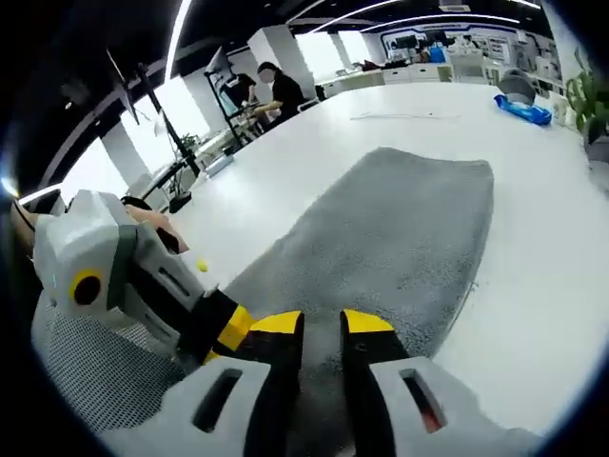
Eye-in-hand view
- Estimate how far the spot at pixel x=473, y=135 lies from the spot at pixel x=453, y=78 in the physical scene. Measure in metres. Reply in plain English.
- Straight line: 2.486 m.
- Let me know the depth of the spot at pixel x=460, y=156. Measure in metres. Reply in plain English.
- Close to 0.219 m.
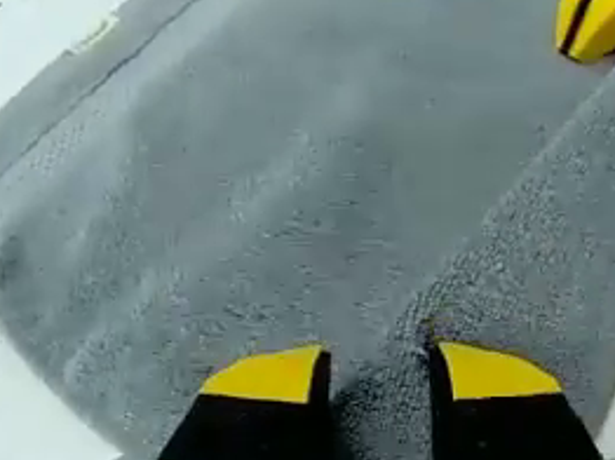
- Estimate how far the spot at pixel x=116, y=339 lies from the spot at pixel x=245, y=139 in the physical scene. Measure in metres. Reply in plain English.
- Straight line: 0.101 m.
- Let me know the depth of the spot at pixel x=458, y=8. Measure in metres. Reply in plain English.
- Close to 0.244 m.
